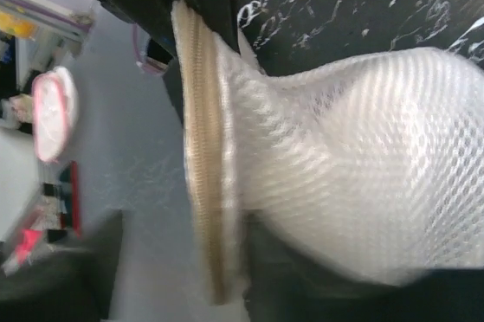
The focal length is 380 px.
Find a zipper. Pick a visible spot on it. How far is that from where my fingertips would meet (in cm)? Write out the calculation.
Where the fingertips would meet: at (182, 215), depth ≈ 14.9 cm
Zipper: at (195, 36), depth ≈ 12.3 cm
Forward = object depth - fingertip depth = 12.3 - 14.9 = -2.6 cm
Right of the fingertips ≈ 0.5 cm
Down from the fingertips ≈ -6.2 cm
Straight-line distance = sqrt(forward^2 + right^2 + down^2) = sqrt((-2.6)^2 + 0.5^2 + (-6.2)^2) = 6.7 cm
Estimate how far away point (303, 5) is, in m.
0.37
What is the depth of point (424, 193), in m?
0.14
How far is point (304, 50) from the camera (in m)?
0.36
